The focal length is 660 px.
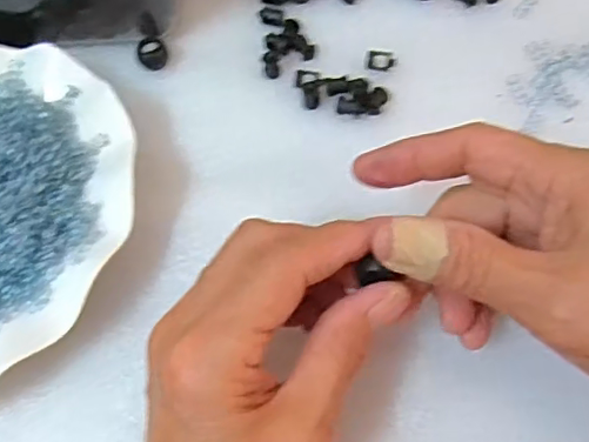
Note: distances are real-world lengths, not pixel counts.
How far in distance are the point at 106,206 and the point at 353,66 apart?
146 millimetres

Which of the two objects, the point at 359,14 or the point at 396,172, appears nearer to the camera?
the point at 396,172

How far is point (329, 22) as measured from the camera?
0.358 meters

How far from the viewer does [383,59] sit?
1.118 feet

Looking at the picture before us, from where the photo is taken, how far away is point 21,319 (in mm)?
274

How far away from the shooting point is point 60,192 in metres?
0.290

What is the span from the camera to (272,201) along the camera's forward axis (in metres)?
0.319

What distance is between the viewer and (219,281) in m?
0.227

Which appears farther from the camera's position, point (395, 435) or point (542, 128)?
point (542, 128)

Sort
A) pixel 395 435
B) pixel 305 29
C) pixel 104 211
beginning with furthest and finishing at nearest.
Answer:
pixel 305 29
pixel 104 211
pixel 395 435

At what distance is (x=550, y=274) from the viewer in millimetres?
204

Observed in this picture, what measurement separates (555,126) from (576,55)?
45 mm

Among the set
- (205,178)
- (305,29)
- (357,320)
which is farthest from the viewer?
(305,29)

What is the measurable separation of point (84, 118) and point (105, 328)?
0.338 feet

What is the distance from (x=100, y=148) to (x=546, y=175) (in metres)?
0.197

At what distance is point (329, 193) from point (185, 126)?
3.22 inches

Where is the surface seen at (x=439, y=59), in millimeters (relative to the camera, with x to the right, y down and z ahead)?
(76, -85, 343)

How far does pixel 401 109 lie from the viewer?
13.01 inches

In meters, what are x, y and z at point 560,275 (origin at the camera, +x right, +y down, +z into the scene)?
(0.081, 0.017, 0.203)

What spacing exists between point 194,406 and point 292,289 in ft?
0.153

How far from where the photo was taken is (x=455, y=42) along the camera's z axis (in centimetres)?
34.8

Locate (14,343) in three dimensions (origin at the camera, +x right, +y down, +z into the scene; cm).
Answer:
(-11.4, 5.0, 26.9)
